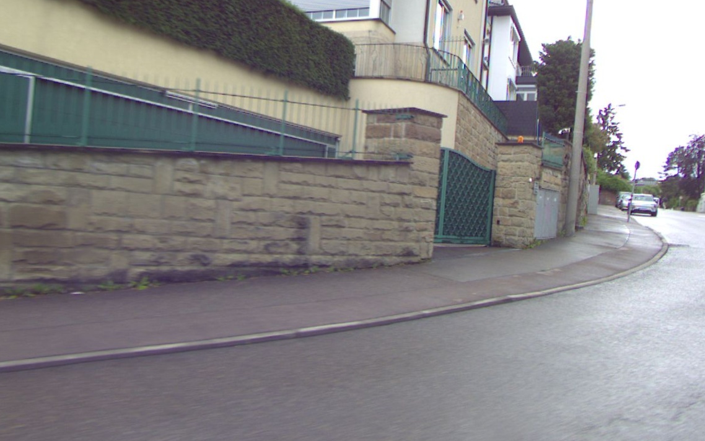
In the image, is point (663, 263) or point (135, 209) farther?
point (663, 263)

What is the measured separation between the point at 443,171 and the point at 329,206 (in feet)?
16.2

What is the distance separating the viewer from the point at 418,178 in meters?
11.8

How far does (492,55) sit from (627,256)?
1066 inches

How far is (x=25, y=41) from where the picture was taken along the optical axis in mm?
8806

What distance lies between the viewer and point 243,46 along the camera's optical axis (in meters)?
13.2

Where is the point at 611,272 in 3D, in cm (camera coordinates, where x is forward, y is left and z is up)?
(1227, -475, -91)

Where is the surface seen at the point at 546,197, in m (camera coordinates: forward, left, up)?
(17.28, -5.12, 0.63)

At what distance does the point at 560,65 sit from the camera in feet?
91.5

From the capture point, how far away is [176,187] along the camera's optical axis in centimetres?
829

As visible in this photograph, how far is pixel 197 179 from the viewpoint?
845cm

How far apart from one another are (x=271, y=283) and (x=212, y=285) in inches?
31.8

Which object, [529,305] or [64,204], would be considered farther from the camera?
[529,305]

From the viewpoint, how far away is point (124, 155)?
25.5 ft

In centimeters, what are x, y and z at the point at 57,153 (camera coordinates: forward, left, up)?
(726, 373, 80)

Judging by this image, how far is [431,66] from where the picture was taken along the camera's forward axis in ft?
70.2

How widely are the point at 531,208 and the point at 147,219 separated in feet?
35.5

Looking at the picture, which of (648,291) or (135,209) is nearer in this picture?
(135,209)

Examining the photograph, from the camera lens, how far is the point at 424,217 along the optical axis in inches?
474

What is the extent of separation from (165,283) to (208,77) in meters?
6.07

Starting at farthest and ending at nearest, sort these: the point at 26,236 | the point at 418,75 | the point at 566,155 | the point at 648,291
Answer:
1. the point at 566,155
2. the point at 418,75
3. the point at 648,291
4. the point at 26,236

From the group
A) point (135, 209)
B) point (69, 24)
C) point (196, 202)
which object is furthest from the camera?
point (69, 24)

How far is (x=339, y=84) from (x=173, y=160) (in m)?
9.72
